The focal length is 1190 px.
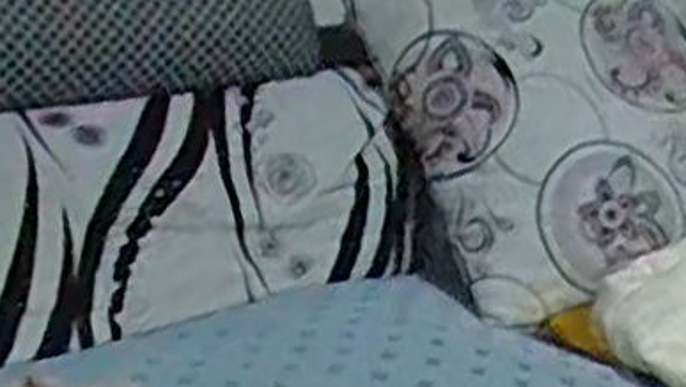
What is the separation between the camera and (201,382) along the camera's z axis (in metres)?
1.168

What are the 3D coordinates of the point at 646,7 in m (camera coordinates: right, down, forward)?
(0.405, -0.248, 1.579)

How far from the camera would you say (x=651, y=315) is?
1.280 meters

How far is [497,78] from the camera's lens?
1471 millimetres

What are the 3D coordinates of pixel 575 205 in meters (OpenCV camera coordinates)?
(0.281, 0.014, 1.433)

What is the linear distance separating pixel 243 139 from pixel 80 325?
0.299 metres

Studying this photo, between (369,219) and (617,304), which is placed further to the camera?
(369,219)

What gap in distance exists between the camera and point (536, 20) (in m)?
1.509

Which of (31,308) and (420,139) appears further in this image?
(420,139)

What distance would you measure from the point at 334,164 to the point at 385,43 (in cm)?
16.8

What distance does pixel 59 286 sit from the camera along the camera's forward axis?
4.337 ft

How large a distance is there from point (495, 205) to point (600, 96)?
0.191 metres

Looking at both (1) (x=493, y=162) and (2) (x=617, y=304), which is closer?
(2) (x=617, y=304)

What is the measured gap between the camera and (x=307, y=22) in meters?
1.843

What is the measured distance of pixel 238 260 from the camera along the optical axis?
1423 mm

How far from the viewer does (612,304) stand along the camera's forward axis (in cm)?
131.5

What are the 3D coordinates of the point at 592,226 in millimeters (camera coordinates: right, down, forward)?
(302, 40, 1432)

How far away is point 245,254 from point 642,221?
48.3 centimetres

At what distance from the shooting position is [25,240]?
129.2 centimetres

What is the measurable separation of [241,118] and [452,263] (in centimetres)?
32.7

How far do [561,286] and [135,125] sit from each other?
0.540 meters
